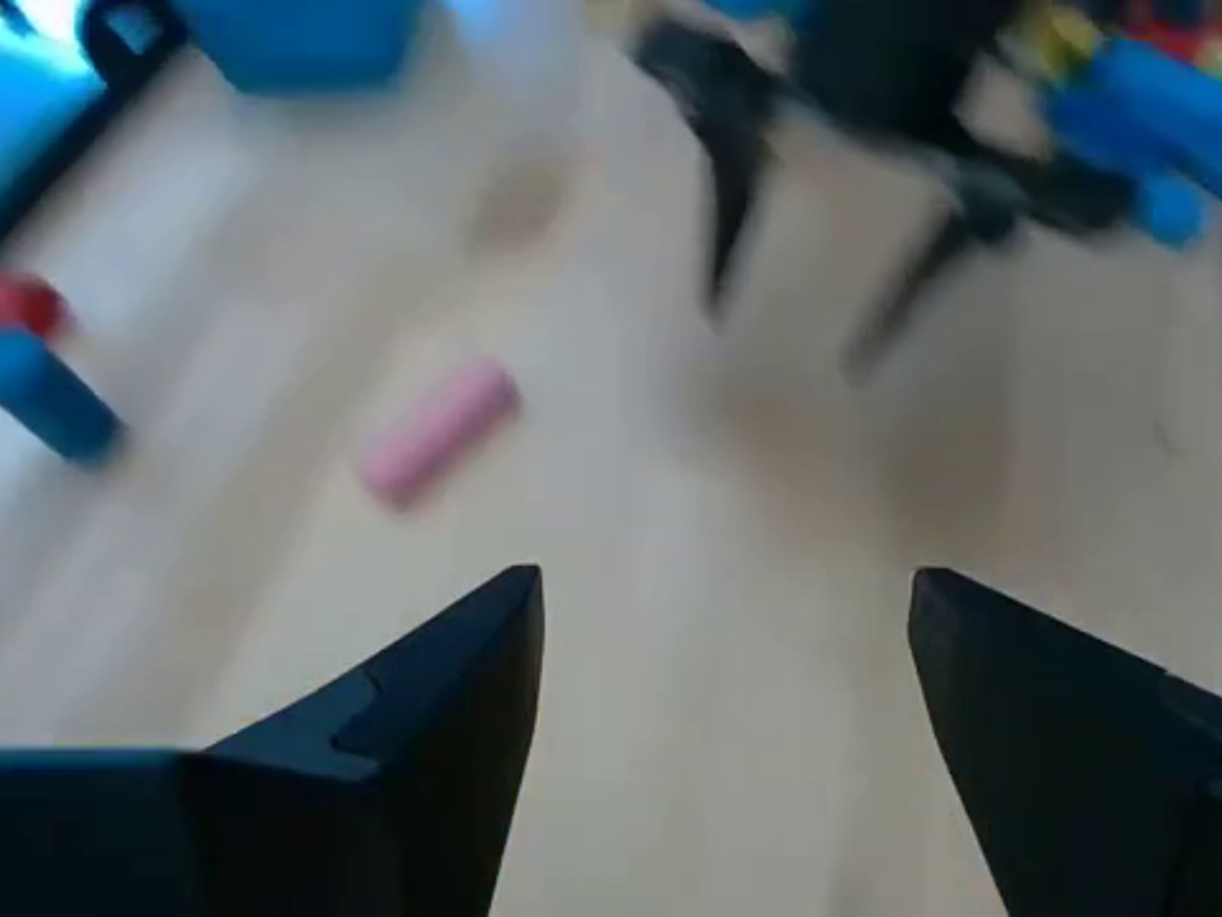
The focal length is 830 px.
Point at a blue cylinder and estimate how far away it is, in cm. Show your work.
Location: (16, 370)
Edge pixels: (18, 418), (68, 364)
Apparent size = sqrt((68 - 18)^2 + (418 - 364)^2) = 74 px
Real size: about 2.9 cm
Depth = focal length * real size / apparent size = 830 * 2.9 / 74 = 32.5 cm
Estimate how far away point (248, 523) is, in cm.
34.7
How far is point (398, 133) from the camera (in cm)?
48.4
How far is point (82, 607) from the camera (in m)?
0.33
